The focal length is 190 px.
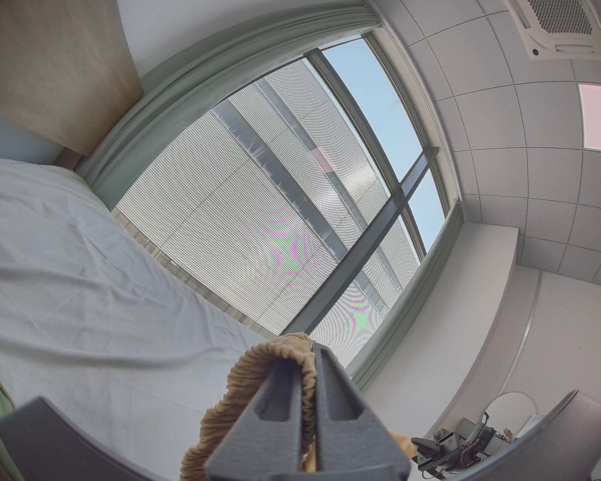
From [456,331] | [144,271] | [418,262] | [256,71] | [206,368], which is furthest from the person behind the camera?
[418,262]

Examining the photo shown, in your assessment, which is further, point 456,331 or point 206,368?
point 456,331

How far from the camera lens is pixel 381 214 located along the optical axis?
5.454 feet

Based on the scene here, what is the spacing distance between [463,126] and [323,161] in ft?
5.232

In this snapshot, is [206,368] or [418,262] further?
[418,262]

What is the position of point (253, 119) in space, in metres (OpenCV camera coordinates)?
(-0.285, -0.731, 1.046)

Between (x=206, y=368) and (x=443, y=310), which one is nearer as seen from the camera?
(x=206, y=368)

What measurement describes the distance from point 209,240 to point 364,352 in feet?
5.205

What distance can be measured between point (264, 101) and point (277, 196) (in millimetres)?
618

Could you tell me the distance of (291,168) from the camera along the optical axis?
1209 mm

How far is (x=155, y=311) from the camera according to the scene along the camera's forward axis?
470 millimetres

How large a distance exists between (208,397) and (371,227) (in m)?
1.591

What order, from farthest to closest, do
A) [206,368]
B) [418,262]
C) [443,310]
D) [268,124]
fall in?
[418,262] > [443,310] > [268,124] > [206,368]

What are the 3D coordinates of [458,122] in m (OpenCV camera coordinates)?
(1.590, -1.206, 1.431)

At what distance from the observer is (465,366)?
3.923ft

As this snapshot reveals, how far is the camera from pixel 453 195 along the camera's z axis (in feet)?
6.920

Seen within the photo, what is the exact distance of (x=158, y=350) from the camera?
347 mm

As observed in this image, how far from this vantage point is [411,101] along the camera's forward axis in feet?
5.443

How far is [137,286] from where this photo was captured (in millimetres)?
483

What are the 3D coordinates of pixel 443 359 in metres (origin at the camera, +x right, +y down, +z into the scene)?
(1.351, 1.116, 1.370)

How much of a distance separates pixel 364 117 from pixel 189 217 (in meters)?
1.468

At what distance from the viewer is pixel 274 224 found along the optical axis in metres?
1.205

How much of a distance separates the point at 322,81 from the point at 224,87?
838mm
